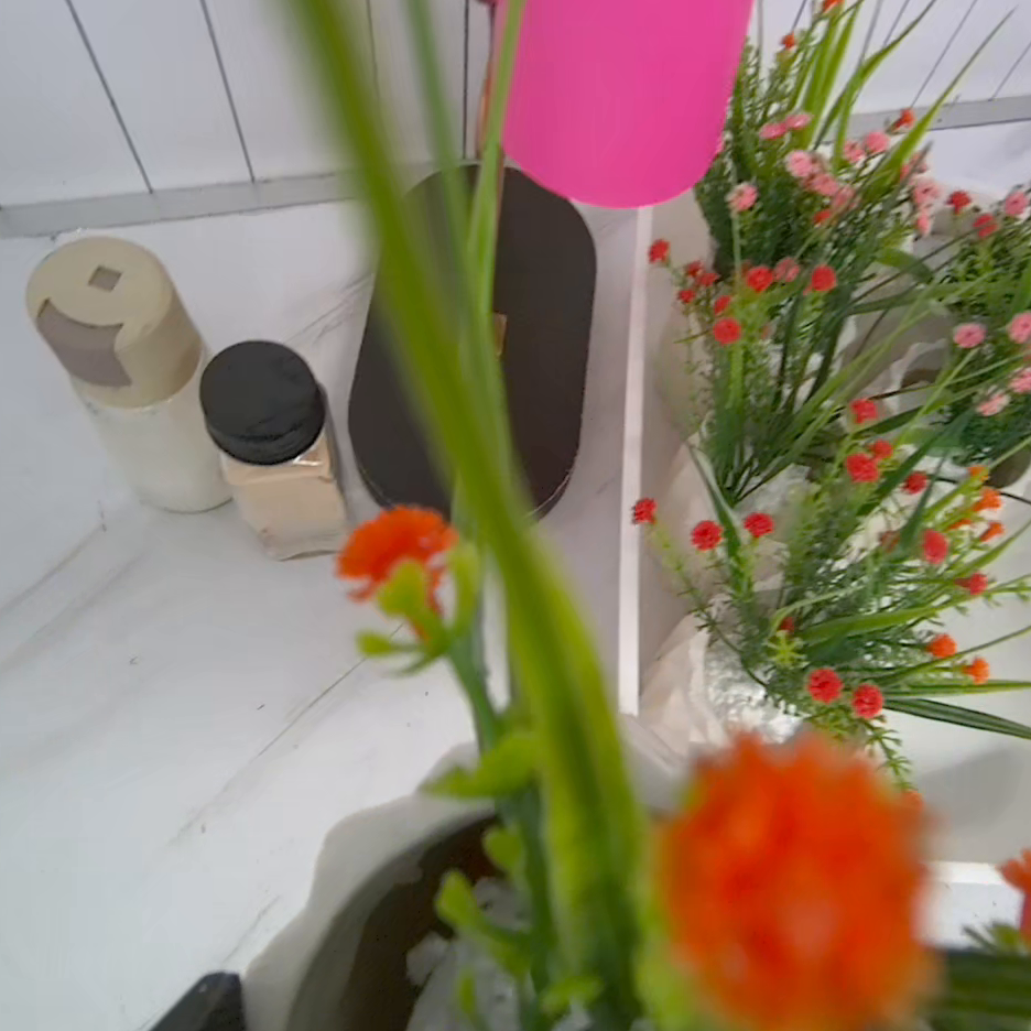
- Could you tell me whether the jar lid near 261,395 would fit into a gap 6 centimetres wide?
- Yes
